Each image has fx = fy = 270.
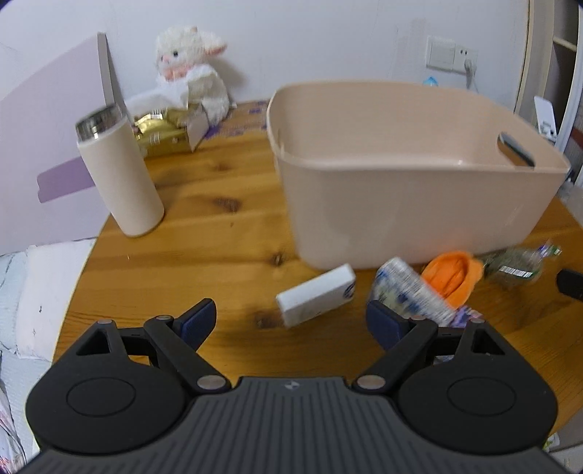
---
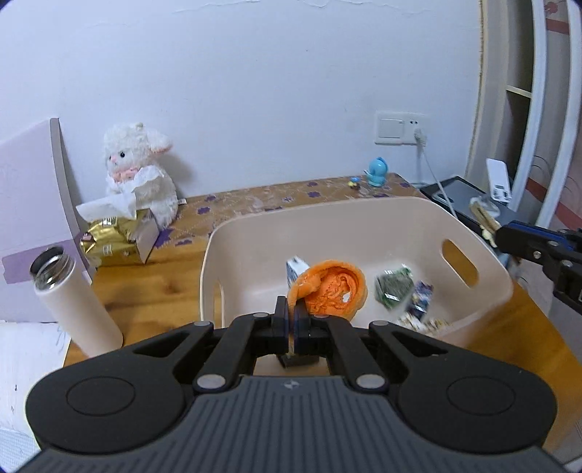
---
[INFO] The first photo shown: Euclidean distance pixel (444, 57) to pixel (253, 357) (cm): 77.1
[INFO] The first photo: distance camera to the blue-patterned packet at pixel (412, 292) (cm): 16.8
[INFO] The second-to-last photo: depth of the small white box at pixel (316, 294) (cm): 18.9
